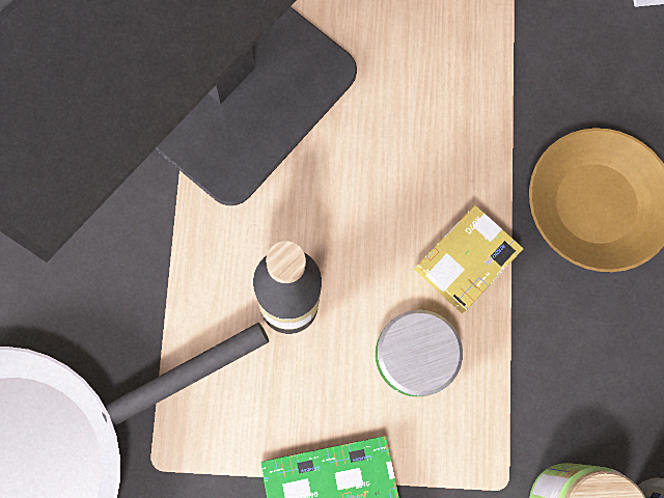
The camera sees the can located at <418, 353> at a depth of 82.0 cm.
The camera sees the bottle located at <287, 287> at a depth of 66.8 cm.
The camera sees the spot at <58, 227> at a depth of 73.8 cm.
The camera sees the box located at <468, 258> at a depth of 85.1 cm.
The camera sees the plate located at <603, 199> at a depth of 89.7 cm.
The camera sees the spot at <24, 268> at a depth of 86.1 cm.
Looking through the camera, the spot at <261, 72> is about 90.4 cm away.
